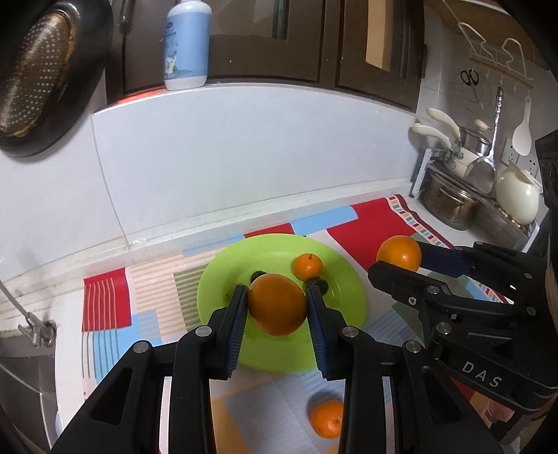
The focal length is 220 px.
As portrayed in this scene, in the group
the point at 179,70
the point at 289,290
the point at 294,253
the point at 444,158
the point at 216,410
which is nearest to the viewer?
the point at 289,290

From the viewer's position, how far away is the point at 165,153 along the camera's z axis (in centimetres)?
23.4

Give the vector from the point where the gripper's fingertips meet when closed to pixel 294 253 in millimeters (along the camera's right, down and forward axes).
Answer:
(28, -10, 200)

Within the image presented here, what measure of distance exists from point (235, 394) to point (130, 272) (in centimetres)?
23.3

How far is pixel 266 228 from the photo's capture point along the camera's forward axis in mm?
371

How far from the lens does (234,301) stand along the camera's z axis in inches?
3.97

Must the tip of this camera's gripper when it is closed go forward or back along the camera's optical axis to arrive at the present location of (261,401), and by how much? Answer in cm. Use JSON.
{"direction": "forward", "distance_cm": 4.3}

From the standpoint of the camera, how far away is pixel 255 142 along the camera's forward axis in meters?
0.287

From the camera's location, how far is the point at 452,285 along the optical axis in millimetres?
297

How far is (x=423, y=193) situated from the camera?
528mm

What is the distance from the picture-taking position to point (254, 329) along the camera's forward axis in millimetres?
235

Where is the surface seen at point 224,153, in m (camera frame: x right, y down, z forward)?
(-0.072, -0.116, 0.276)

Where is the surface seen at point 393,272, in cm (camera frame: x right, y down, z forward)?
(6.7, 2.0, 10.8)

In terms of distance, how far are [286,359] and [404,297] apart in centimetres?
15.4

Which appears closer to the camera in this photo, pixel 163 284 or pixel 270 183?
pixel 163 284

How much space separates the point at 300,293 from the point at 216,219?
25.1 cm

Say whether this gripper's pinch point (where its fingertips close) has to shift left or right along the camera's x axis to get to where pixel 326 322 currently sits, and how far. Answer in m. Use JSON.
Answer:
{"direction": "right", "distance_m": 0.022}

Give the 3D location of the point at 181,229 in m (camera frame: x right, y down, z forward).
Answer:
(-0.148, -0.012, 0.310)

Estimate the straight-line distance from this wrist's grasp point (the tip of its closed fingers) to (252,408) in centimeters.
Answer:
14.7

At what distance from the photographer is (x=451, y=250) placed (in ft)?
0.361

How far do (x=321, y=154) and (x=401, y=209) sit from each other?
28.7cm

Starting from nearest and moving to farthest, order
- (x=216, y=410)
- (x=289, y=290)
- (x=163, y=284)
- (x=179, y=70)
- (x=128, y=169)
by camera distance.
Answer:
1. (x=289, y=290)
2. (x=216, y=410)
3. (x=179, y=70)
4. (x=128, y=169)
5. (x=163, y=284)

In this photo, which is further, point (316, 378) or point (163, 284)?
point (163, 284)

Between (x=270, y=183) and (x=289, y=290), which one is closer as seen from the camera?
(x=289, y=290)

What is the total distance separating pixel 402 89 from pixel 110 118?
65.1 centimetres

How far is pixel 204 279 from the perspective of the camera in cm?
27.0

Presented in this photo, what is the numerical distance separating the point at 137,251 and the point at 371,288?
1.191 feet
